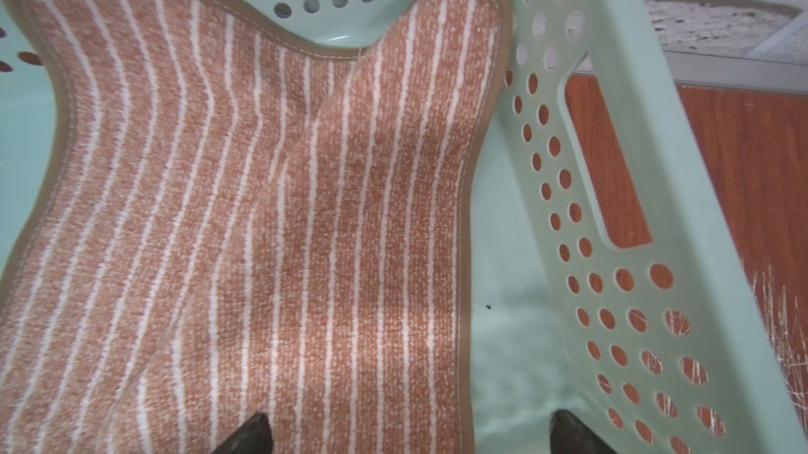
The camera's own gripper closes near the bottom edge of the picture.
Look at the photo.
gripper advance needed to reach the square dishcloth at (259, 256) = 54 millimetres
the square dishcloth at (259, 256) left or right of hand = left
Image-frame vertical shift to point the jaws at the square dishcloth at (259, 256) = up
